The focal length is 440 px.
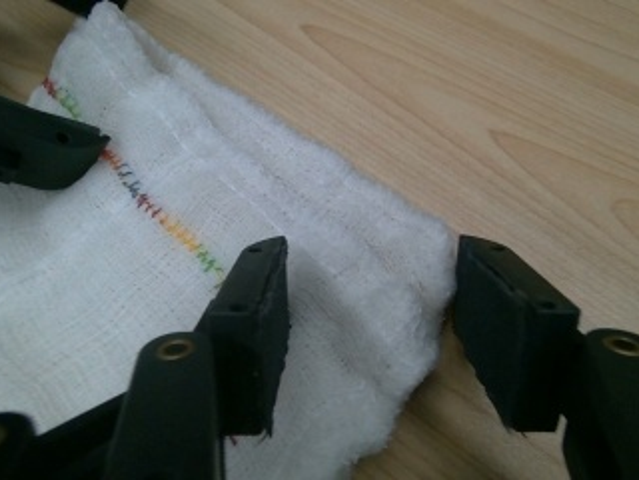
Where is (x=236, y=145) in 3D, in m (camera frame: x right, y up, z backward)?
(-0.024, 0.028, -0.129)

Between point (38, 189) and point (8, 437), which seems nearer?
point (8, 437)

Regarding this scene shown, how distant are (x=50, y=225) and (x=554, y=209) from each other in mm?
136

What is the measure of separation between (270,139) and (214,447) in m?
0.102

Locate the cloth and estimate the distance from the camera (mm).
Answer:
(342,249), 96 mm

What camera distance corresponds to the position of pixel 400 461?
0.096 m

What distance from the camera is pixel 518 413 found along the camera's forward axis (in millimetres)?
69

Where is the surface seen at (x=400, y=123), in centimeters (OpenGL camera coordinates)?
(2.5, 3.6, -13.4)

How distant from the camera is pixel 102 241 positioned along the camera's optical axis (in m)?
0.103

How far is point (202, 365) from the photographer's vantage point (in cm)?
6.0

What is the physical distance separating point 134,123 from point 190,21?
0.187 feet

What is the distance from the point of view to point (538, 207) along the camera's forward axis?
0.389 ft

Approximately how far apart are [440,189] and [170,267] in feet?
0.248

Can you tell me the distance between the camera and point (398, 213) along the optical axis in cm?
11.8

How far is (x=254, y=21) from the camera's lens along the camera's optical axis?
15.8cm

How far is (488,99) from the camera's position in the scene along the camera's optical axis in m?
0.135

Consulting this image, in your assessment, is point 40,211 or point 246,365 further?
point 40,211

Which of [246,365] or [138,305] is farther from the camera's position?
[138,305]
